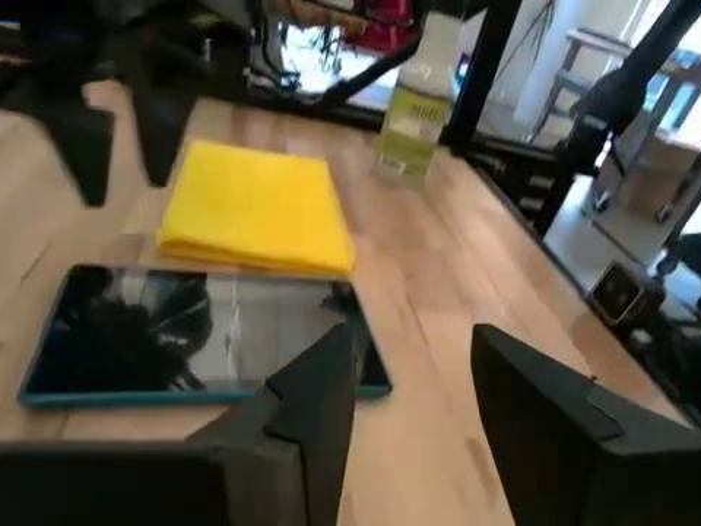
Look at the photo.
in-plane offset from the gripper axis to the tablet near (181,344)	Left: 12.5 centimeters and down: 8.2 centimeters.
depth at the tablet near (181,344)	27.9 centimeters.
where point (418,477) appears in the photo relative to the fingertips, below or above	Below.
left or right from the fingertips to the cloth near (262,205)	Left.
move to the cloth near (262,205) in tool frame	Left: 11.3 centimeters, down: 3.7 centimeters and forward: 32.5 centimeters.
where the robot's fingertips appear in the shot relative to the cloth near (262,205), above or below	Below.
